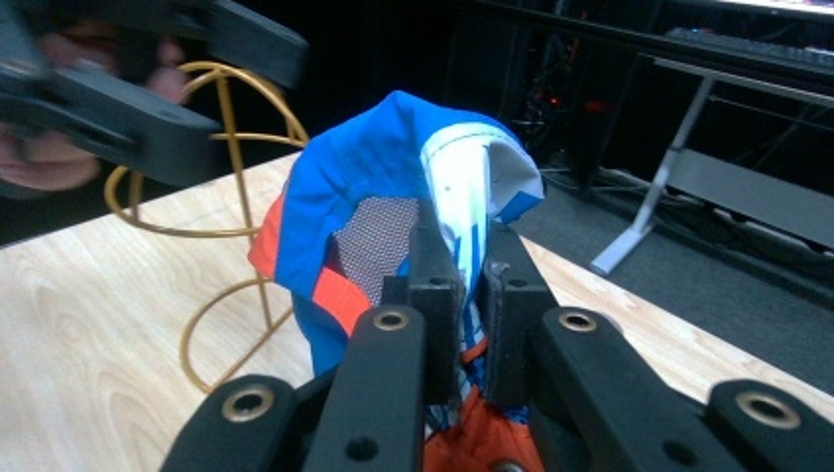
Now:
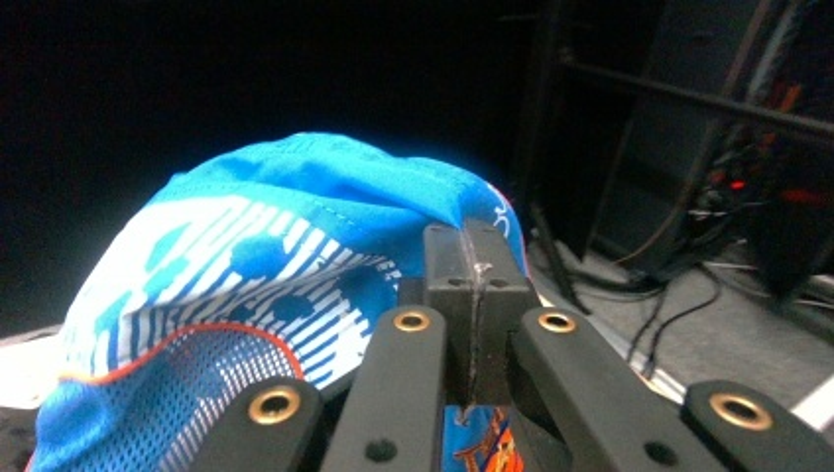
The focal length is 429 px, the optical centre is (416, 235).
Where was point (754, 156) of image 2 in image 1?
[562, 73]
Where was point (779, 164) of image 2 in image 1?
[579, 78]
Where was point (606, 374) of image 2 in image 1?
on the gripper
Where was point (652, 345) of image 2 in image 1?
hidden
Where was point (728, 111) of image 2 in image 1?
[519, 15]
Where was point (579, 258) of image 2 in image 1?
hidden
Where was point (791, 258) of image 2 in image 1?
[589, 152]
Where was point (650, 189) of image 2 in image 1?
[479, 100]
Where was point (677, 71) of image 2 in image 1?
out of view
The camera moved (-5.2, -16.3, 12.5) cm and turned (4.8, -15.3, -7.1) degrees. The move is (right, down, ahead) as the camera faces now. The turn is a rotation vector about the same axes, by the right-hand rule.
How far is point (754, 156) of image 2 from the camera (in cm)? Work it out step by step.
Same point in image 1: (562, 73)
Lens distortion: small
Corrected for the turn = (562, 73) rotated by (-4.8, 15.3, 7.1) degrees = (720, 121)
Disparity in y = 121 − 156 = -35 px
Pixels from centre = 121 − 235 = -114 px
Depth = (focal length × move down − pixels from centre × move ahead) ÷ disparity = (429 × (-16.3) − (-114) × 12.5) ÷ (-35) = (-6992.7 − (-1425)) ÷ (-35) = -5567.7 ÷ (-35) = 159.1 cm
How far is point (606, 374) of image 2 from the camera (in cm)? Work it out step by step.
Same point in image 1: it moves with the camera, so can't triangulate
Depth ≈ 6.1 cm
